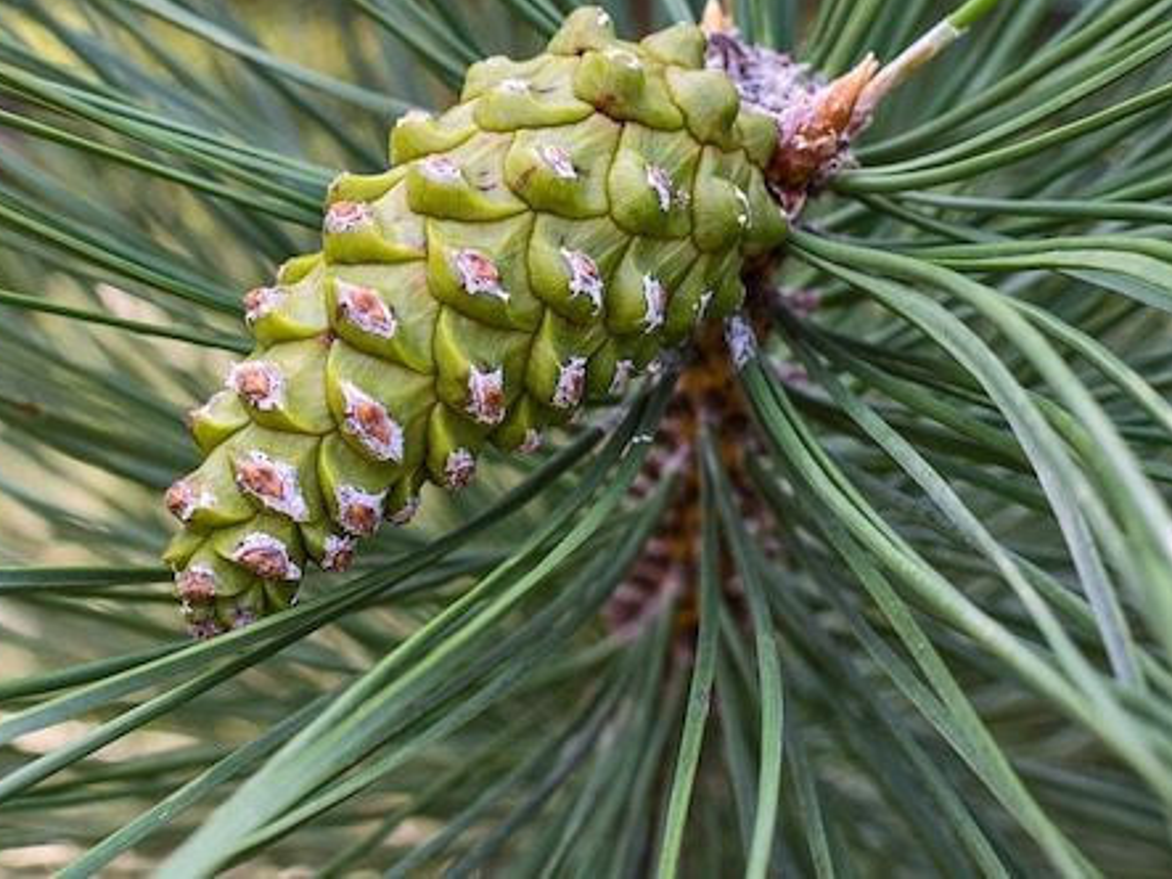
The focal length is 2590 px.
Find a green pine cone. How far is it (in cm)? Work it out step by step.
Pixel: (472, 300)
Edges: (175, 570), (726, 78)
Size in pixels = √((726 - 175)² + (570 - 78)²) = 739 px
Real size ≈ 7.3 cm
Depth = focal length · real size / size in pixels = 2590 · 7.3 / 739 = 25.6 cm
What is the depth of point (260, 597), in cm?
25.8
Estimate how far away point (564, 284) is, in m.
0.253
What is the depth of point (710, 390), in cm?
31.3
